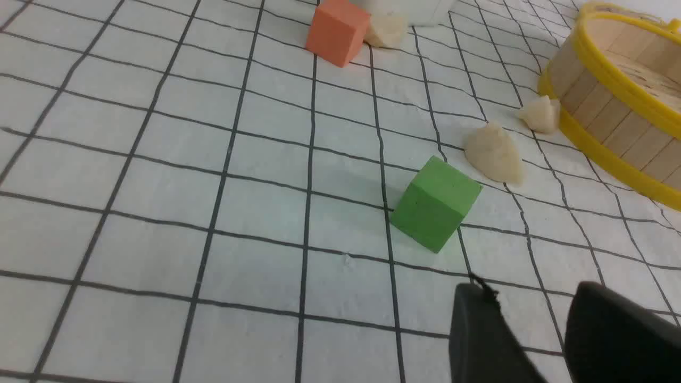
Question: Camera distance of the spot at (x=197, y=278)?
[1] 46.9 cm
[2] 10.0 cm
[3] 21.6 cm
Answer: 3

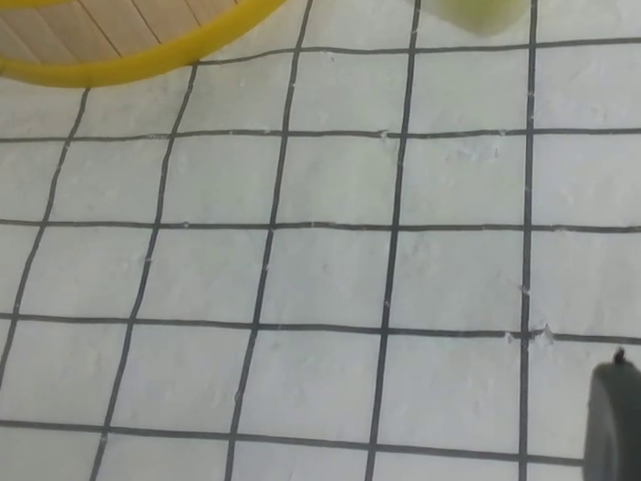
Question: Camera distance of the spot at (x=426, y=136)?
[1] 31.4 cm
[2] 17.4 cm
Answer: 1

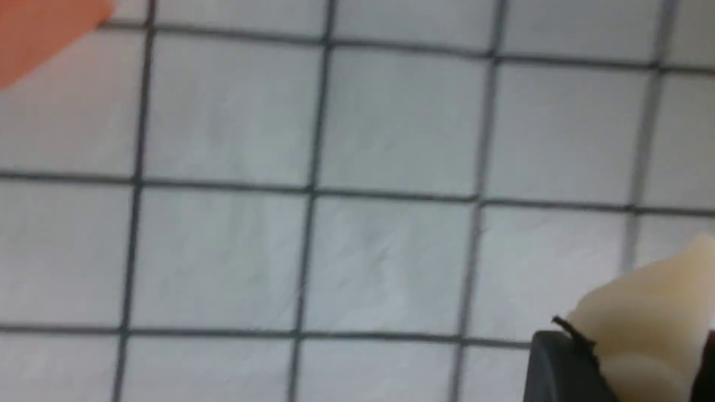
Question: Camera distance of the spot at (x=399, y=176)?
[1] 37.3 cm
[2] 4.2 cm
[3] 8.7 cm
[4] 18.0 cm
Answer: 4

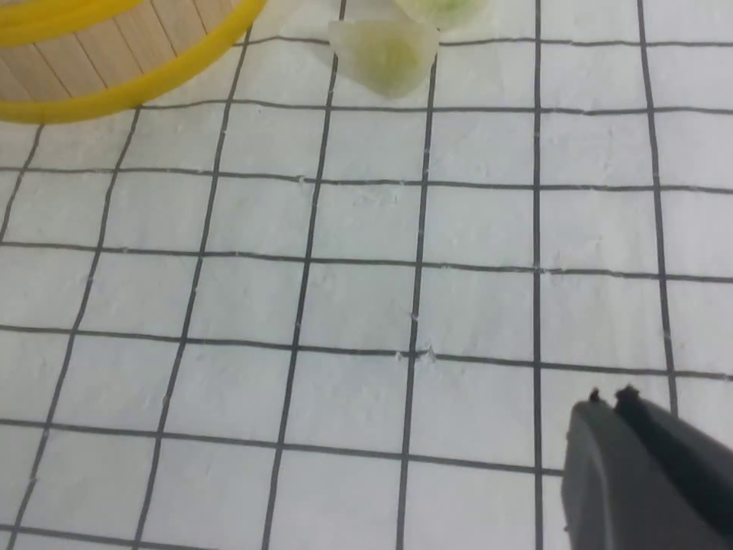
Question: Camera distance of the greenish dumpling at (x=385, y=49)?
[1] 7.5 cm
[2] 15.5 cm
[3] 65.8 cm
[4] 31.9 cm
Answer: 4

